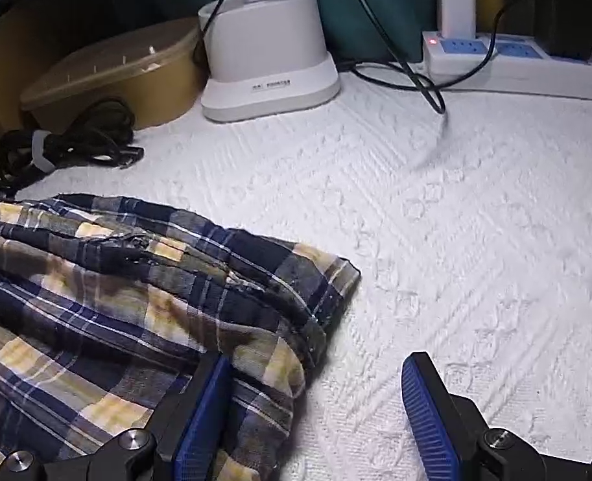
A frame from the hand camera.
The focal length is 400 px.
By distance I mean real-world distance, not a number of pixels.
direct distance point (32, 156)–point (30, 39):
12.9 cm.
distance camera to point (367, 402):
12.3 cm.
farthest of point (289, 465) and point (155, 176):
Point (155, 176).
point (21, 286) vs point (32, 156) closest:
Point (21, 286).
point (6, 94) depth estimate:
26.2 cm.
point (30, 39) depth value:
27.7 cm.
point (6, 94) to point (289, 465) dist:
35.2 cm.
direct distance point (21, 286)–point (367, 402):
13.6 cm.
